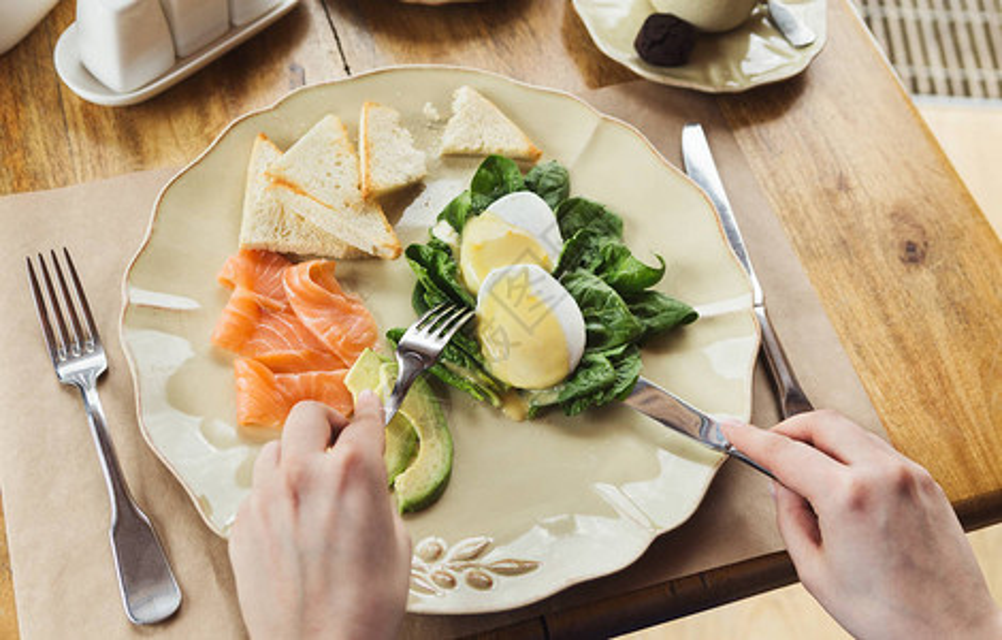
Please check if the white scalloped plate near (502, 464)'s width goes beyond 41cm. No.
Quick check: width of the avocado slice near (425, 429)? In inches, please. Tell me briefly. The true width of the avocado slice near (425, 429) is 1in.
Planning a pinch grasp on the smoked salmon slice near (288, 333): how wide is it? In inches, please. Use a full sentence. A grasp on the smoked salmon slice near (288, 333) requires a jaw opening of about 3in.
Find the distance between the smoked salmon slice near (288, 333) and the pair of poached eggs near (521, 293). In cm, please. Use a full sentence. The distance of the smoked salmon slice near (288, 333) from the pair of poached eggs near (521, 293) is about 12cm.
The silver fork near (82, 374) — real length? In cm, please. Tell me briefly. Tip to tip, the silver fork near (82, 374) measures about 17cm.
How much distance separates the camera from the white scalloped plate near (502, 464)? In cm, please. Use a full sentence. Looking through the camera, the white scalloped plate near (502, 464) is about 64cm away.
